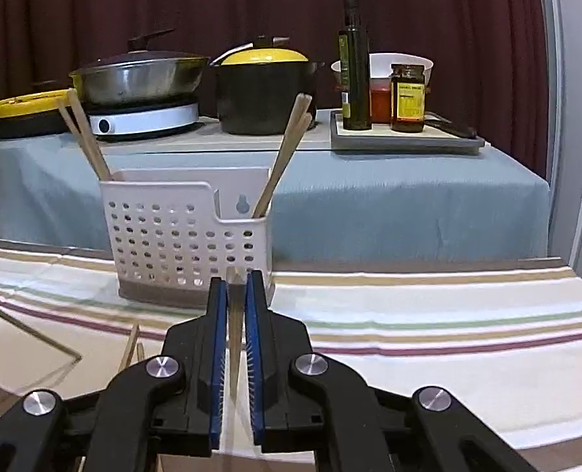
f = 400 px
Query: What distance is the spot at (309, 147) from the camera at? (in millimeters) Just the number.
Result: 696
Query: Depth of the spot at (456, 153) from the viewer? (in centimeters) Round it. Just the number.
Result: 65
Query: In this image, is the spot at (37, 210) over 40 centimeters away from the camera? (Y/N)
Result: Y.
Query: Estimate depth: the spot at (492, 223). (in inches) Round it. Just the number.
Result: 23
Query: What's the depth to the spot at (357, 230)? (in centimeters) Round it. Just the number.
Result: 62
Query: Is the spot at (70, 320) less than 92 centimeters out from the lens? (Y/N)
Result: Y.
